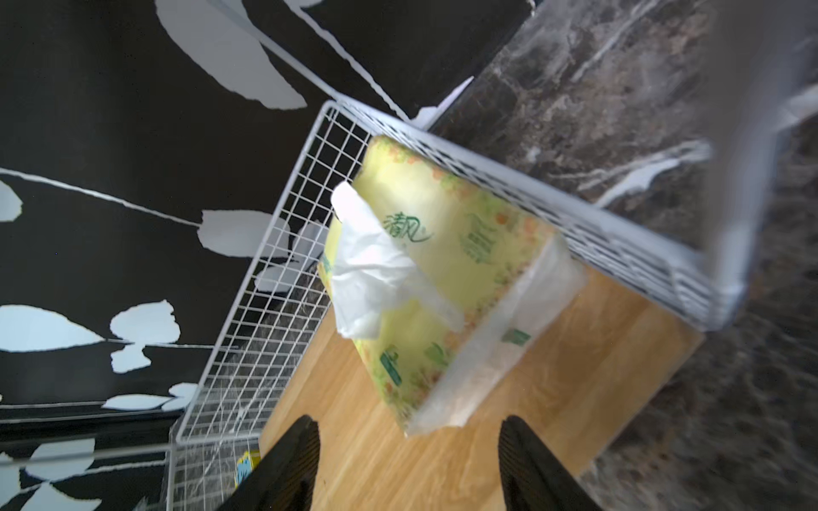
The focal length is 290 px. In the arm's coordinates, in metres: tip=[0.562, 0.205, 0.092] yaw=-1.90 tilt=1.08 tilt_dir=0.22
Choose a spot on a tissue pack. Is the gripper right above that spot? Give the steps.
Tissue pack: at (464, 248)
Spot straight below the gripper: (508, 413)
Error right in the image: about 0.019 m (measured in the arm's xy plane; from this camera angle, the point appears left of the landing spot)
Error up in the image: about 0.058 m
Image right, in the arm's axes = (cos(yaw), sin(yaw)) = (cos(-1.90), sin(-1.90)) = (-0.323, -0.946)
Image up, in the arm's axes = (-sin(yaw), cos(yaw)) = (0.946, -0.323)
Move = error right * image right + error up * image up = 0.019 * (-0.323, -0.946) + 0.058 * (0.946, -0.323) = (0.049, -0.037) m
New position = tip + move = (0.562, 0.205) + (0.049, -0.037) = (0.611, 0.168) m
Distance to move = sqrt(0.049^2 + (-0.037)^2) = 0.061 m
Lined up (within 0.02 m)? 0.061 >= 0.02, so no
